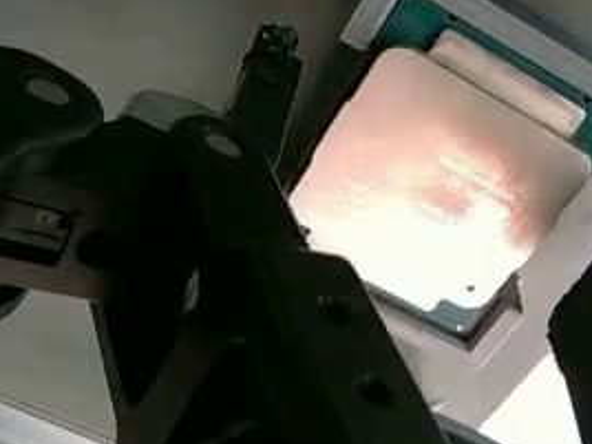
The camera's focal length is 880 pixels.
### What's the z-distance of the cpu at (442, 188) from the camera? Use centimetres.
About 15.1 centimetres.

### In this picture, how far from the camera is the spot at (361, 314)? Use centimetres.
About 8.7 centimetres.

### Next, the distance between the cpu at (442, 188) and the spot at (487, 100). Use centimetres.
About 1.7 centimetres.

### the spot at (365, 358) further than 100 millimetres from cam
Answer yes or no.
No.

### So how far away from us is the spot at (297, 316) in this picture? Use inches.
About 3.3 inches.

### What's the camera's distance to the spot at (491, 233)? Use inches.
About 6.1 inches.

